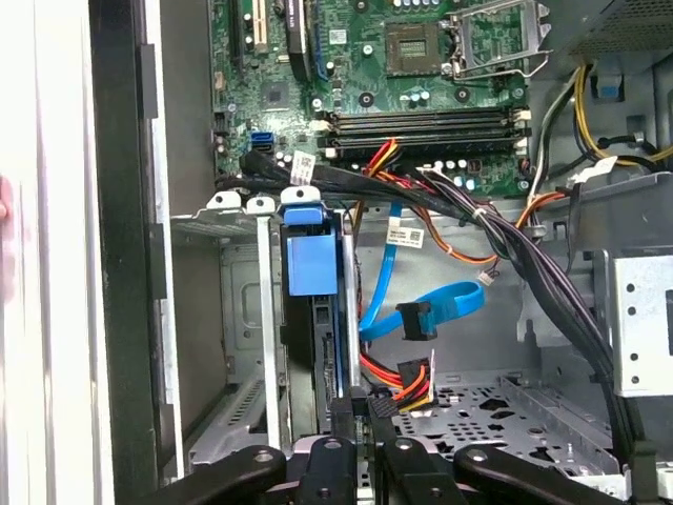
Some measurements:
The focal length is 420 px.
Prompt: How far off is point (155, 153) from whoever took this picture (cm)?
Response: It's 17.6 centimetres away.

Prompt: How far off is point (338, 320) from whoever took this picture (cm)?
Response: It's 19.4 centimetres away.

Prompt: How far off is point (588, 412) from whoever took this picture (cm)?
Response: It's 26.3 centimetres away.

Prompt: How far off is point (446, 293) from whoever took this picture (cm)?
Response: It's 22.6 centimetres away.

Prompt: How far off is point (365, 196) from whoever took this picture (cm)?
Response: It's 26.4 centimetres away.

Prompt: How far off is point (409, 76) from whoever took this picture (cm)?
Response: It's 32.5 centimetres away.

